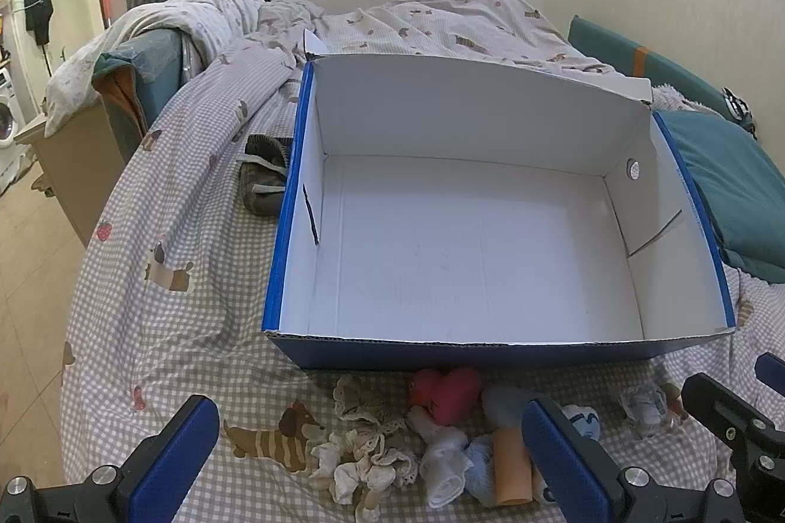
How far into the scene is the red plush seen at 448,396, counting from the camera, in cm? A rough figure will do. 24
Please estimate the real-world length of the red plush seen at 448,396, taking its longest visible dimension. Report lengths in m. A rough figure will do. 0.05
